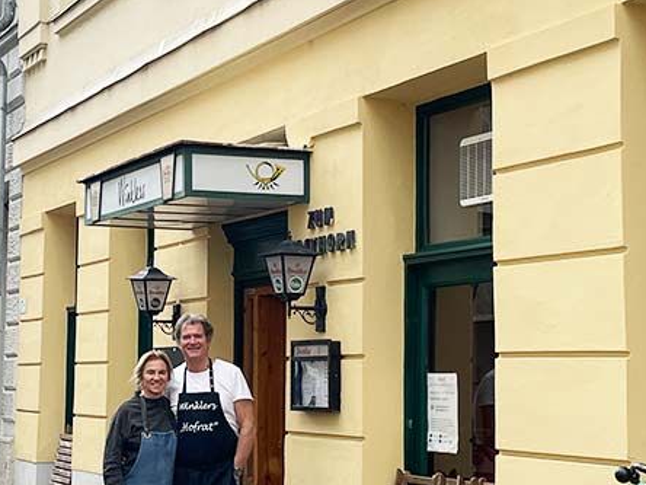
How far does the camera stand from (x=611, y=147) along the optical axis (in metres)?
6.32

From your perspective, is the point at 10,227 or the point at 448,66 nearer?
the point at 448,66

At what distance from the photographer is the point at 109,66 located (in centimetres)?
1218

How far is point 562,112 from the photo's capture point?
6658mm

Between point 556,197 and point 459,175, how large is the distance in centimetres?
149

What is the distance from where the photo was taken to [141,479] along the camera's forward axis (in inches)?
302

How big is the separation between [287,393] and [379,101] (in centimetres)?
203

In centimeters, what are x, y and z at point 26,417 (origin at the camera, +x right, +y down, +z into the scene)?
(-307, 181, 1380)

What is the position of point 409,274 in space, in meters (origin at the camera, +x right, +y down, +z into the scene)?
(0.51, 0.19, 8.25)

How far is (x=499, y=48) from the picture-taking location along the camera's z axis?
23.3 feet

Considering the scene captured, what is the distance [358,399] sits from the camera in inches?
317

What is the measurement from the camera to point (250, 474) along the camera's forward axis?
10228 millimetres

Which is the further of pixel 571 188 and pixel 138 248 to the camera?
pixel 138 248

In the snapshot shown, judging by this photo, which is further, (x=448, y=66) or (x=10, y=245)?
(x=10, y=245)

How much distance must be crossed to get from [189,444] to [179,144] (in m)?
2.12

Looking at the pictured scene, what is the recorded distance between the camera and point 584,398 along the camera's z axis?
249 inches

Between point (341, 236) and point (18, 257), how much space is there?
22.6 feet

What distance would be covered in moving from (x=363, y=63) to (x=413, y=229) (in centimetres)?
105

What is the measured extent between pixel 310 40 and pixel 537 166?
8.56 feet

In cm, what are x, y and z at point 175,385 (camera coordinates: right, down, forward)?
(-87, 84, 795)

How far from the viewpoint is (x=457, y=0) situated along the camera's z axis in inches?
296

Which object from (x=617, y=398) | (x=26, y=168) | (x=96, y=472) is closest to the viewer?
(x=617, y=398)

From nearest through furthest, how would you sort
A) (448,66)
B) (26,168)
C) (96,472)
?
1. (448,66)
2. (96,472)
3. (26,168)
